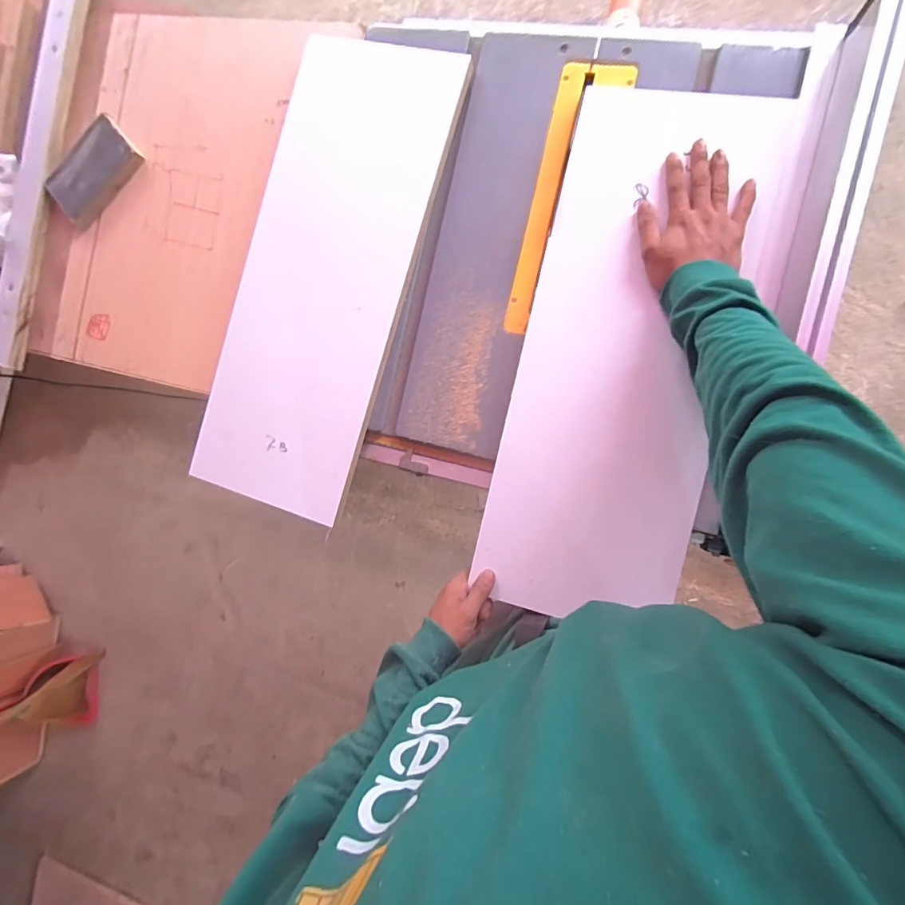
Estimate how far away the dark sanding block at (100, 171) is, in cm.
72.7
